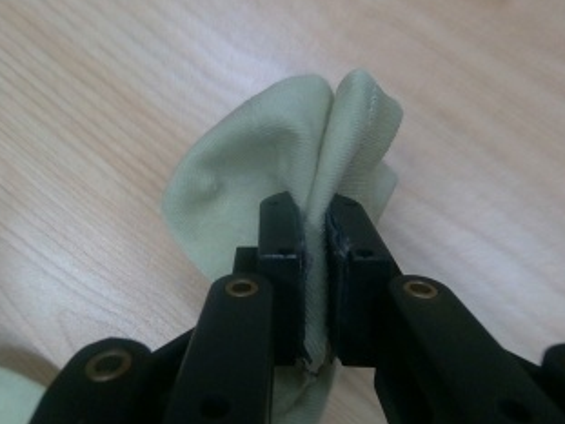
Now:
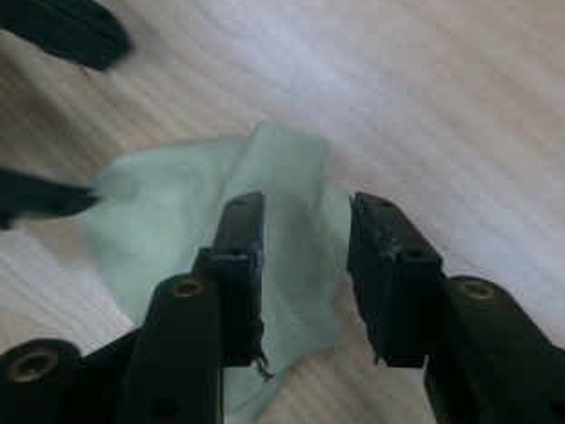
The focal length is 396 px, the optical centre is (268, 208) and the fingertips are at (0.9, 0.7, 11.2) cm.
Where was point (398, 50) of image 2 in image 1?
[396, 61]
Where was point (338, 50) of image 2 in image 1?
[345, 62]
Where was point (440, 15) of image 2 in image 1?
[425, 32]
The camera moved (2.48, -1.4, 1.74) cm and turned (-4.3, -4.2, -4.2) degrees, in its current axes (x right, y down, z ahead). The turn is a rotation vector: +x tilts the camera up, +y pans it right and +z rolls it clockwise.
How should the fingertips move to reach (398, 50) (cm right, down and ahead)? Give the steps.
Match in image 1: (396, 61)
Lens distortion: small
Corrected for the turn = (396, 61) rotated by (4.3, 4.2, 4.2) degrees = (446, 33)
Disparity in x = 446 - 398 = 48 px
Pixels from centre = 446 - 268 = 178 px
Depth = (focal length * move right - pixels from centre * move ahead) / disparity = (396 * 2.48 - 178 * 1.74) / 48 = (982.08 - 309.72) / 48 = 672.36 / 48 = 14.0 cm
Right of the camera = (x - centre x) * depth / focal length = (398 - 268) * 14.0 / 396 = 4.6 cm
Down from the camera = (y - centre y) * depth / focal length = (50 - 208) * 14.0 / 396 = -5.6 cm
Offset = (right, down, depth) - fingertips = (4.6, -5.6, 14.0) - (0.9, 0.7, 11.2) = (3.7, -6.3, 2.8) cm
Between the fingers? no
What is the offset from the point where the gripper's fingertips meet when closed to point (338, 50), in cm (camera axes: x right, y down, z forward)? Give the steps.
Match in image 1: (345, 62)
Lens distortion: small
Corrected for the turn = (345, 62) rotated by (4.3, 4.2, 4.2) degrees = (391, 32)
Disparity in x = 391 - 338 = 53 px
Pixels from centre = 391 - 268 = 123 px
Depth = (focal length * move right - pixels from centre * move ahead) / disparity = (396 * 2.48 - 123 * 1.74) / 53 = (982.08 - 214.02) / 53 = 768.06 / 53 = 14.5 cm
Right of the camera = (x - centre x) * depth / focal length = (338 - 268) * 14.5 / 396 = 2.6 cm
Down from the camera = (y - centre y) * depth / focal length = (50 - 208) * 14.5 / 396 = -5.8 cm
Offset = (right, down, depth) - fingertips = (2.6, -5.8, 14.5) - (0.9, 0.7, 11.2) = (1.7, -6.5, 3.3) cm
Between the fingers? no
